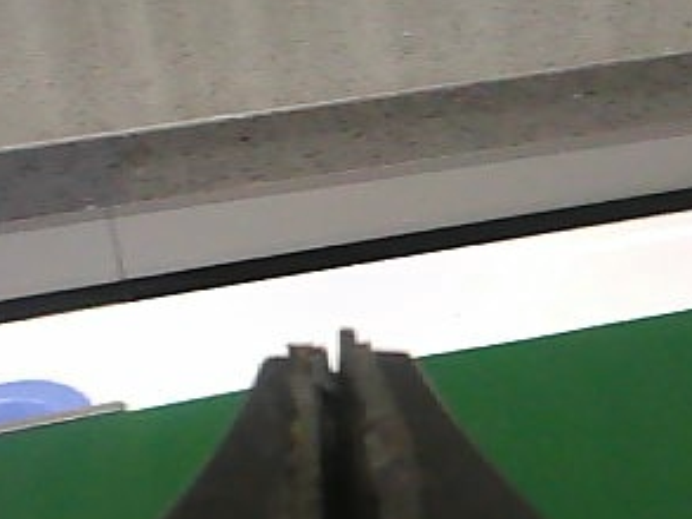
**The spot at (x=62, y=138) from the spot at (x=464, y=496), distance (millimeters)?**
490 millimeters

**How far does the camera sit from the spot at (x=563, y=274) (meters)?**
0.570 meters

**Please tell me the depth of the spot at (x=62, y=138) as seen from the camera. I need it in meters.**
0.551 meters

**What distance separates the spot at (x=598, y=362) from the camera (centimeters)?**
40.3 centimeters

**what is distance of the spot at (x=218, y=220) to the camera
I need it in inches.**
23.3 inches

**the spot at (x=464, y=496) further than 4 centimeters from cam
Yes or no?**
yes

